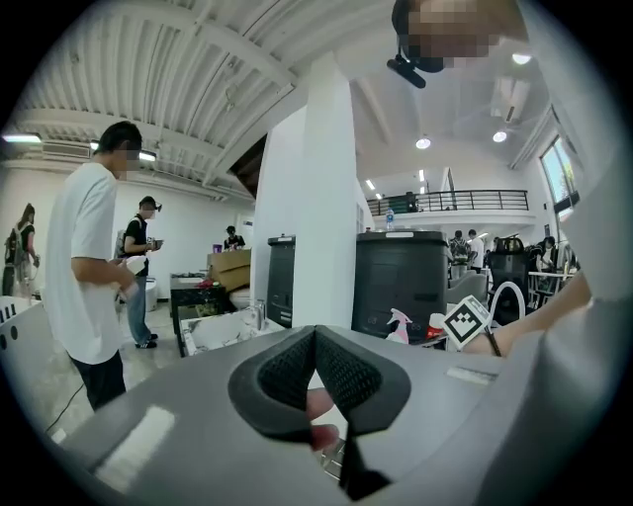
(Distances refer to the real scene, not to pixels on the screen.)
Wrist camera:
The straight-line distance between the spot at pixel x=242, y=176 and the spot at pixel x=431, y=194 is 6.63 metres.
The straight-line distance between the spot at pixel x=435, y=275 and the spot at pixel x=330, y=194 is 0.63 metres.
The straight-line distance between the spot at pixel x=258, y=210 and the spot at pixel x=406, y=222 is 5.96 metres.
Checking the spot at pixel x=258, y=210 against the spot at pixel x=242, y=176, the one with less depth is the spot at pixel x=258, y=210.
